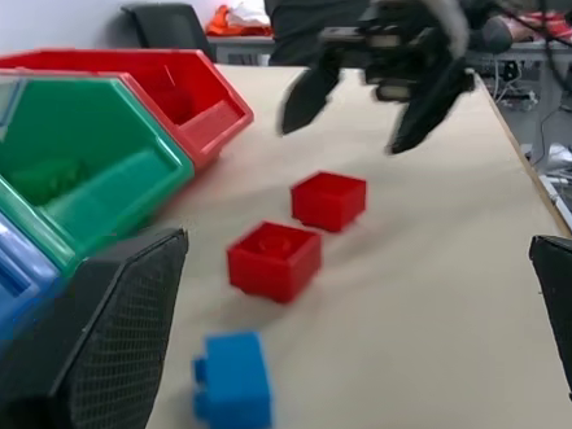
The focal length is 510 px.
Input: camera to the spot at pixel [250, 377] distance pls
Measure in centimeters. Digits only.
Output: 16.1
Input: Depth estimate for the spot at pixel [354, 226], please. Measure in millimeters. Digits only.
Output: 295
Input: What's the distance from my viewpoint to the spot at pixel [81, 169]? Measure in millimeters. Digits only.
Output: 303
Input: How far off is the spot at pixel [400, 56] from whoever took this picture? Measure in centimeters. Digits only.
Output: 31.9
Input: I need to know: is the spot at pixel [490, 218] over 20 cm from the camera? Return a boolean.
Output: true
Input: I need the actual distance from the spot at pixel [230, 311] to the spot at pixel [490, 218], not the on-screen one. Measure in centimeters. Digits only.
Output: 17.0
